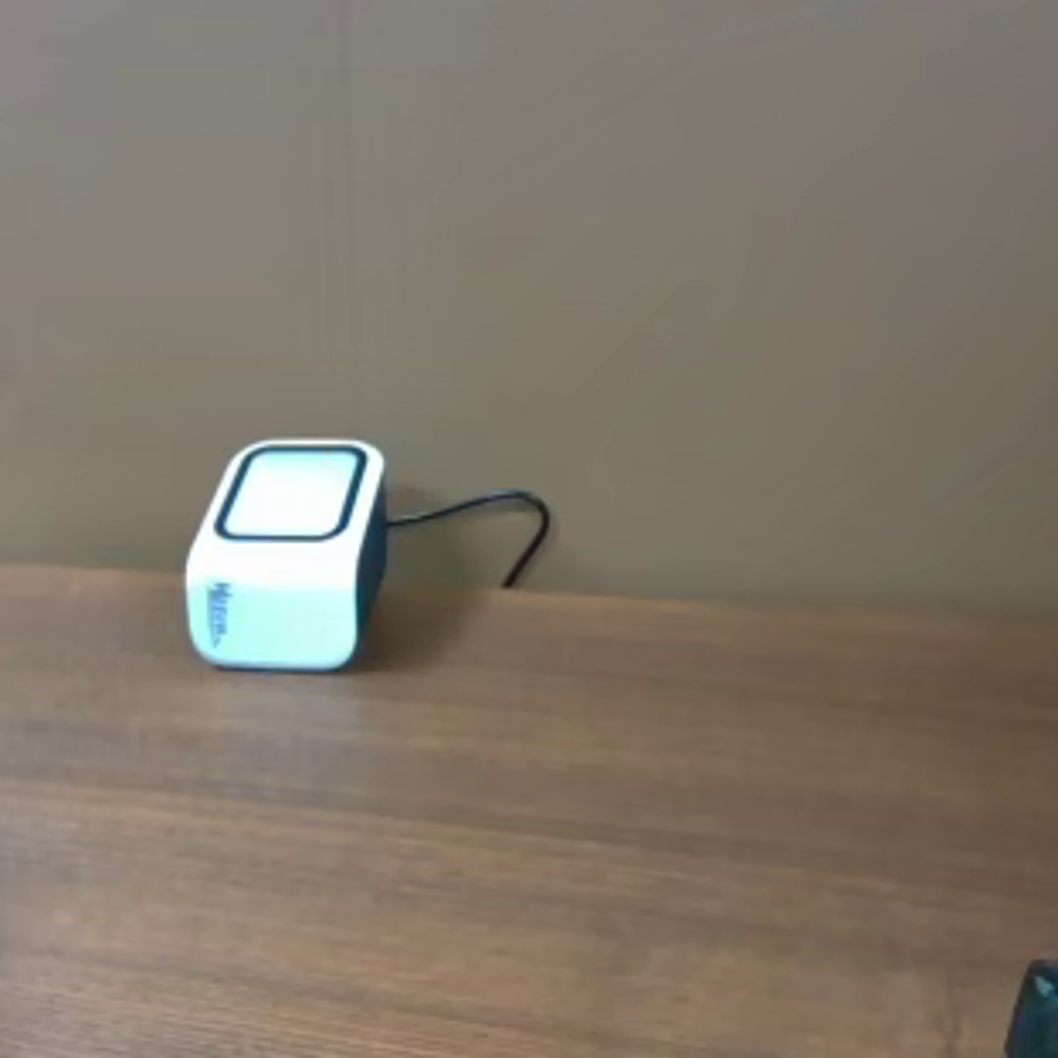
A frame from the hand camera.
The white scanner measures 3.9 inches across.
